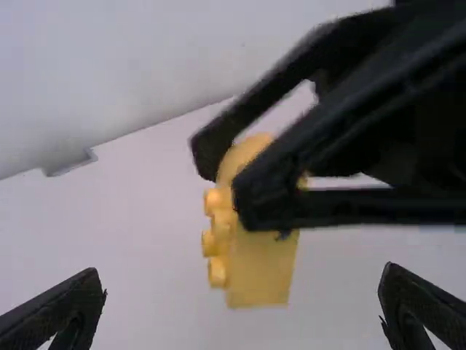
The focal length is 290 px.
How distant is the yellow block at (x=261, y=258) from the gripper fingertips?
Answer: 1.3 centimeters
